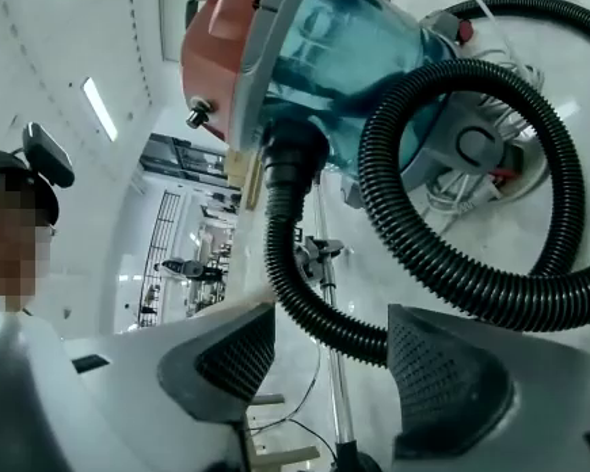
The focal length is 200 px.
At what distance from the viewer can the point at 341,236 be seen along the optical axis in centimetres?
67.1

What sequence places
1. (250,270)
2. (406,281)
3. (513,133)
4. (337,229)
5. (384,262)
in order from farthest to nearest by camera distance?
(250,270) → (337,229) → (384,262) → (406,281) → (513,133)

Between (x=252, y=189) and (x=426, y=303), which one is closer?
(x=426, y=303)

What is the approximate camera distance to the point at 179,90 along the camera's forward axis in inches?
136.52

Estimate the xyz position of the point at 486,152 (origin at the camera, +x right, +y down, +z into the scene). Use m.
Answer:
(0.230, -0.096, 0.171)

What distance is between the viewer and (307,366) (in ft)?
2.523

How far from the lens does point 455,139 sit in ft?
0.618

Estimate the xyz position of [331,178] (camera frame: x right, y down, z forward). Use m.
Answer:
(0.148, -0.237, 0.814)

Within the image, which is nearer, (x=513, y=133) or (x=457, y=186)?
(x=513, y=133)

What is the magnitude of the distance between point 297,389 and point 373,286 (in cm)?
68.3

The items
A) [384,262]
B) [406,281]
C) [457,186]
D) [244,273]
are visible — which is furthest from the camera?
[244,273]

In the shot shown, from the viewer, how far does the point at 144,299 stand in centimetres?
709.4

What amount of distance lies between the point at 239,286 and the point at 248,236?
0.930 m

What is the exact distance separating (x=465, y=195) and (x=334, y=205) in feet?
1.691

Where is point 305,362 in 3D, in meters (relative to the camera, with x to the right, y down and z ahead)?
(0.031, 0.518, 0.789)

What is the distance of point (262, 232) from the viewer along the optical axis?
2509mm

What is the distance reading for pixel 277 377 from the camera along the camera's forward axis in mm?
1109

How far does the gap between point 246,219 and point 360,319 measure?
3832 millimetres

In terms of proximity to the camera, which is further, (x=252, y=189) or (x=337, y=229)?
(x=252, y=189)

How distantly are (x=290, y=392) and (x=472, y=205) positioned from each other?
42.14 inches

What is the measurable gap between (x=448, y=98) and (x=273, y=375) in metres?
1.474

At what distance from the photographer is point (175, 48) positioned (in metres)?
2.614

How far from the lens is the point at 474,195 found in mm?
244
